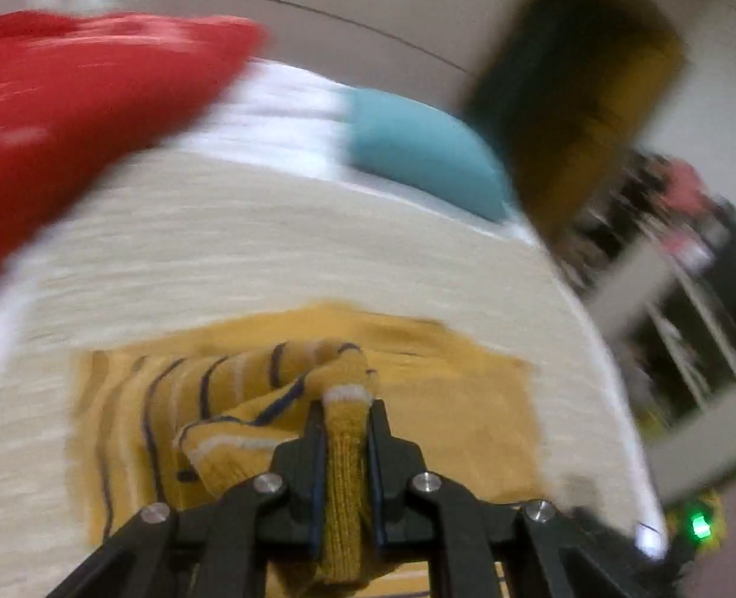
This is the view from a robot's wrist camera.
<question>What's the z-distance of pixel column 417, row 246 from the camera?</question>
<answer>2.0 ft.</answer>
<question>From the camera's point of view, is pixel column 597, row 148 or pixel column 183, row 232 farther away?</question>
<answer>Pixel column 597, row 148.</answer>
<question>distance from camera to pixel column 536, row 211?</question>
<answer>7.5 ft.</answer>
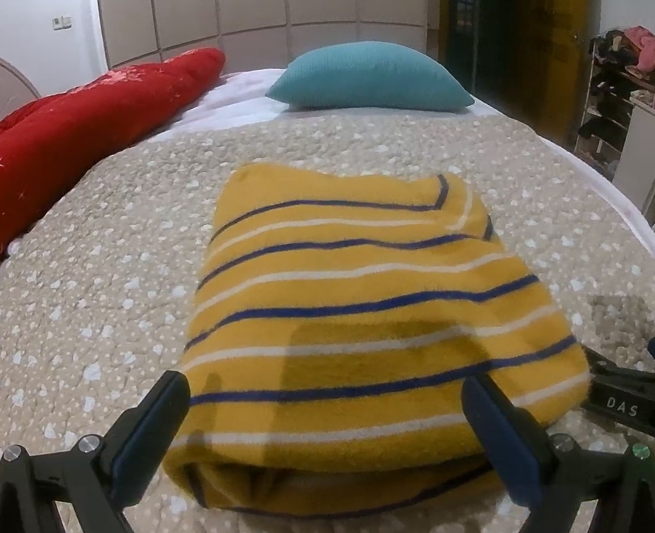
<question>What's the z-distance of pixel column 442, row 105 from the camera?</question>
<answer>2.1 ft.</answer>
<question>From the camera's point of view, is pixel column 307, row 199 or pixel column 380, row 162 farther away?</question>
<answer>Pixel column 380, row 162.</answer>
<question>distance from camera to pixel column 488, row 113?</question>
<answer>2.2 ft.</answer>
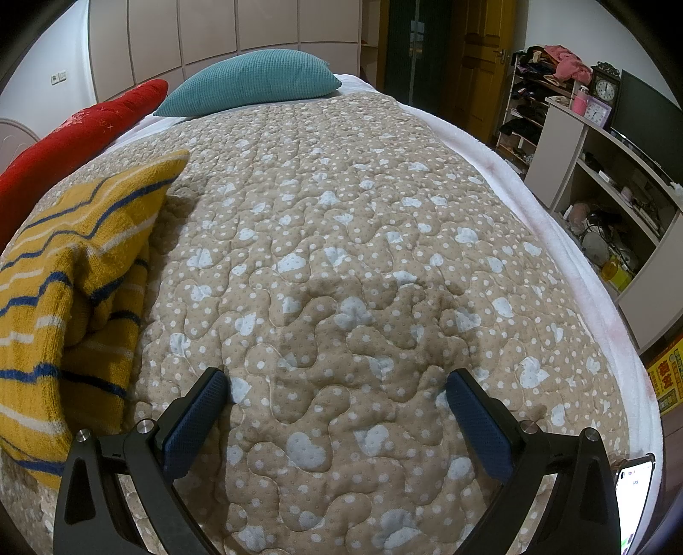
<question>What's the z-distance of pixel column 267, row 475 from the camera?</question>
<answer>0.3 ft.</answer>
<question>From the camera's point of view, is pixel column 129, row 246 or pixel column 538, row 244 farther away?</question>
<answer>Pixel column 538, row 244.</answer>
<question>distance from camera to pixel column 182, row 244?</question>
<answer>0.5 ft.</answer>
